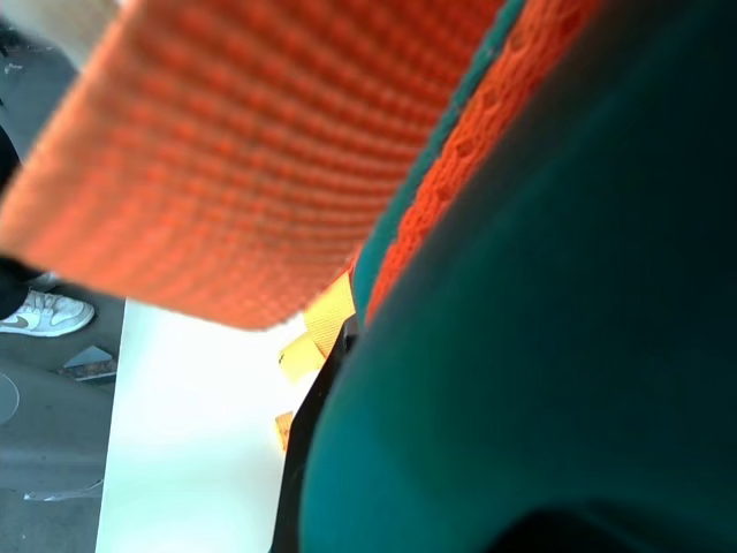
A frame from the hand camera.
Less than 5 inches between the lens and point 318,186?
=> Yep.
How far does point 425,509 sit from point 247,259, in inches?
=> 1.7 inches.
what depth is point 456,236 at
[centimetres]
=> 6.2 centimetres.
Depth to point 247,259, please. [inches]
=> 2.6 inches.
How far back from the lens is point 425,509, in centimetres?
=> 6.3 centimetres.
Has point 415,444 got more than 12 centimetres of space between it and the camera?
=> Nope.
